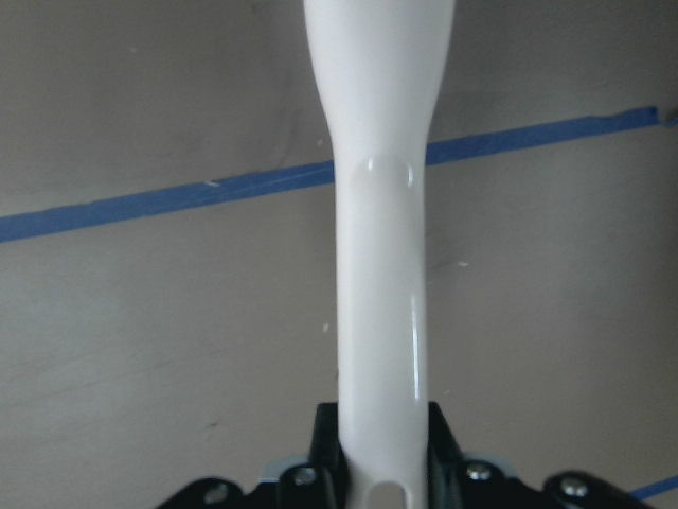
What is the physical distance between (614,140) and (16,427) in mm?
315

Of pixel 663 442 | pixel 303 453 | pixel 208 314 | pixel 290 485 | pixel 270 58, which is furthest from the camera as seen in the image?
pixel 663 442

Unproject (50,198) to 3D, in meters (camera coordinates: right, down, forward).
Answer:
(-0.117, -0.023, 0.197)

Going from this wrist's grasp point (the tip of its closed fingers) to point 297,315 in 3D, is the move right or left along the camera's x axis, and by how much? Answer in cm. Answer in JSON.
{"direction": "left", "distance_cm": 3.3}

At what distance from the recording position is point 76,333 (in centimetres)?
21.3

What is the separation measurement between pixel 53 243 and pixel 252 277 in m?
0.083

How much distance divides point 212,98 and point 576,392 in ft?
0.826

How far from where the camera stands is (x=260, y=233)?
0.220 metres

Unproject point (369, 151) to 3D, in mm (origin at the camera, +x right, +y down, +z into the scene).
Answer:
(7, -27, 126)

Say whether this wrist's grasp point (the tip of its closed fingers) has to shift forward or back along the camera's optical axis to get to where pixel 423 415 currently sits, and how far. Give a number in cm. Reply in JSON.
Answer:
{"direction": "back", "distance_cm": 3.4}

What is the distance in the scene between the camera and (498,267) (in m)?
0.251

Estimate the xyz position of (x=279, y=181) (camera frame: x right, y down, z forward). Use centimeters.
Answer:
(-2.7, -3.3, 21.6)

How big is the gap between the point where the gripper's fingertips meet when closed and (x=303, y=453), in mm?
108

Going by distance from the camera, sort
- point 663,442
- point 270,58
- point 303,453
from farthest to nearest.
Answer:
point 663,442, point 303,453, point 270,58

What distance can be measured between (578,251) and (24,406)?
0.911ft

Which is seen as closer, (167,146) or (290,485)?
(290,485)

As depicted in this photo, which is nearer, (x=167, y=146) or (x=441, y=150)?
(x=167, y=146)

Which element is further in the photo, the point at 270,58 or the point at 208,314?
the point at 208,314

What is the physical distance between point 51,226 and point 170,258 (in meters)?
0.048

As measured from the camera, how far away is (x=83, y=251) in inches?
8.09

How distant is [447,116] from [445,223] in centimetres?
5.0

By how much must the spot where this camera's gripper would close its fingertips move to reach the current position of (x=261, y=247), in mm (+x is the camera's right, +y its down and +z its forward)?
(-48, -62, 61)

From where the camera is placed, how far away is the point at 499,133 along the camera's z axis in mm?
233

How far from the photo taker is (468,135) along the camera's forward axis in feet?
0.753

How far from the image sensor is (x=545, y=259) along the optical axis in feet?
0.839

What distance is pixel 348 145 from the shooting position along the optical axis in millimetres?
128

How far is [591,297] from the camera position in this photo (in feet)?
0.882
